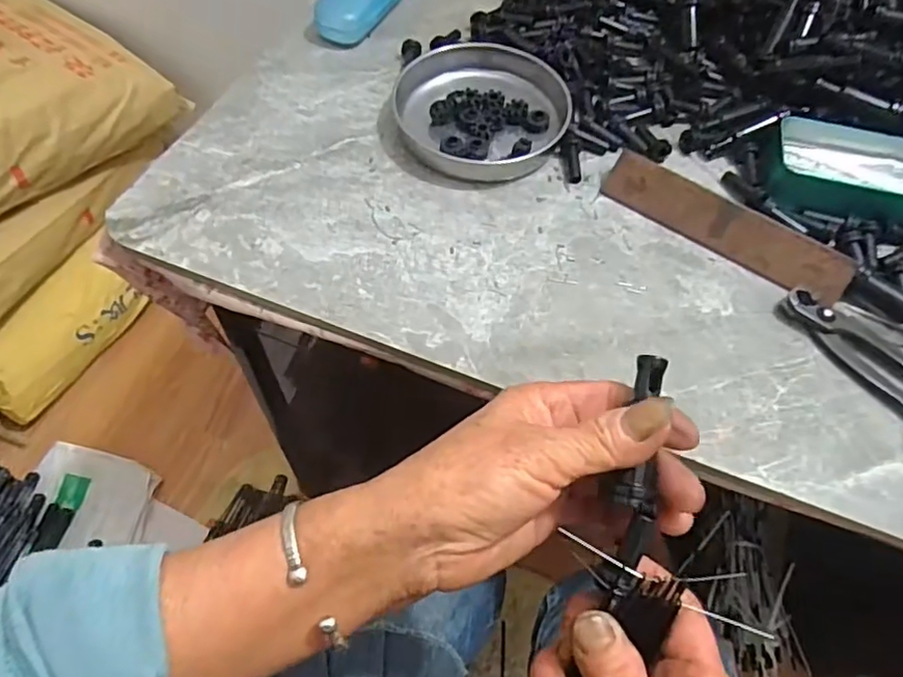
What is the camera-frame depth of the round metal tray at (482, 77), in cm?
49.4
